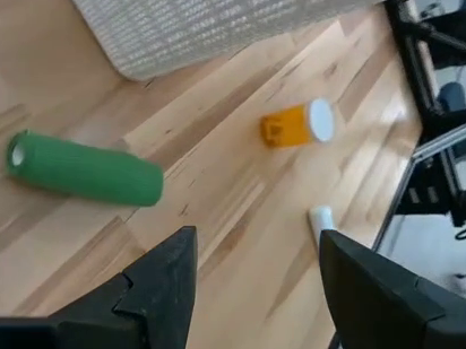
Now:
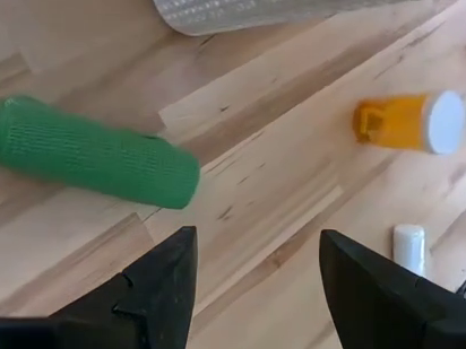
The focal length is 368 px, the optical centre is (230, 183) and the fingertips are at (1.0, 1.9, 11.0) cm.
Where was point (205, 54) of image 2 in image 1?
[149, 93]
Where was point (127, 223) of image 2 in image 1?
[114, 223]
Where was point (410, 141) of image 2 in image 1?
[302, 138]
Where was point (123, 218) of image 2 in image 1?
[110, 220]
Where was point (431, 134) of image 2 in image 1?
[314, 129]
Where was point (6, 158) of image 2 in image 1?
[31, 174]
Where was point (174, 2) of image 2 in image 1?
[129, 57]
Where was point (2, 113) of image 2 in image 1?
[26, 141]
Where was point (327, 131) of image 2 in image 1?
[243, 141]
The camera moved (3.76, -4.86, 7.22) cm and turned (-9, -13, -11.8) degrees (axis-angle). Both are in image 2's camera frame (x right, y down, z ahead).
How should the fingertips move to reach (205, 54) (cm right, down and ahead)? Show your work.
Match in image 1: (149, 93)
Lens distortion: small
Corrected for the turn = (149, 93) rotated by (9, 13, 11.8) degrees = (258, 24)
Parallax in x = 258 − 205 = 53 px
Pixels from centre = 258 − 230 = 28 px
Depth = (focal length × move right − pixels from centre × move ahead) ÷ parallax = (368 × 3.76 − 28 × 7.22) ÷ 53 = (1383.68 − 202.16) ÷ 53 = 1181.52 ÷ 53 = 22.3 cm
Right of the camera = (x − centre x) × depth ÷ focal length = (205 − 230) × 22.3 ÷ 368 = -1.5 cm
Down from the camera = (y − centre y) × depth ÷ focal length = (54 − 183) × 22.3 ÷ 368 = -7.8 cm
Offset = (right, down, depth) − fingertips = (-1.5, -7.8, 22.3) − (1.0, 1.9, 11.0) = (-2.5, -9.7, 11.3) cm
Between the fingers? no
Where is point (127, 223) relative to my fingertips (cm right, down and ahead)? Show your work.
Match in image 1: (114, 223)
Lens distortion: small
Corrected for the turn = (114, 223) rotated by (9, 13, 11.8) degrees = (201, 150)
Parallax in x = 201 − 127 = 74 px
Pixels from centre = 201 − 230 = -29 px
Depth = (focal length × move right − pixels from centre × move ahead) ÷ parallax = (368 × 3.76 − (-29) × 7.22) ÷ 74 = (1383.68 − (-209.38)) ÷ 74 = 1593.06 ÷ 74 = 21.5 cm
Right of the camera = (x − centre x) × depth ÷ focal length = (127 − 230) × 21.5 ÷ 368 = -6.0 cm
Down from the camera = (y − centre y) × depth ÷ focal length = (223 − 183) × 21.5 ÷ 368 = 2.3 cm
Offset = (right, down, depth) − fingertips = (-6.0, 2.3, 21.5) − (1.0, 1.9, 11.0) = (-7.0, 0.4, 10.5) cm
Between the fingers? no
